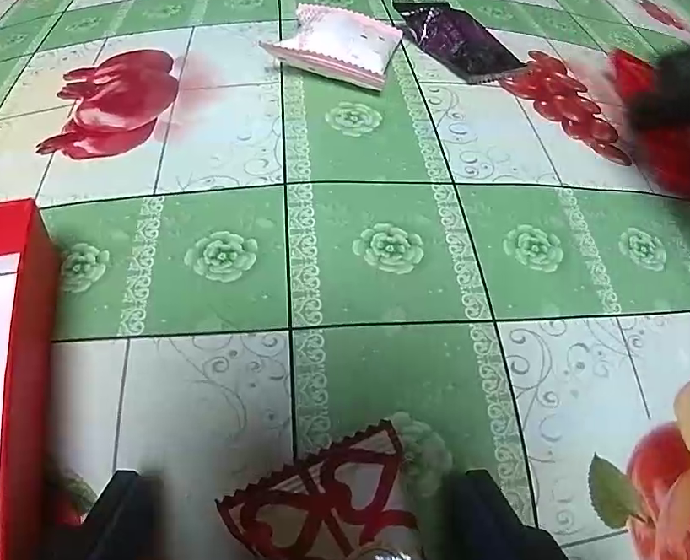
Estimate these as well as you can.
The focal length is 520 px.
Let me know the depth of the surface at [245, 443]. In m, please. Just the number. 0.124
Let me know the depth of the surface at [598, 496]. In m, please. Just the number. 0.121
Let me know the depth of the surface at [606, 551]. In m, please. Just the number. 0.112
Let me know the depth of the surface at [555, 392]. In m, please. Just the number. 0.139
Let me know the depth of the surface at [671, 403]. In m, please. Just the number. 0.139
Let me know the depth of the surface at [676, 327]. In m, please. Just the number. 0.157
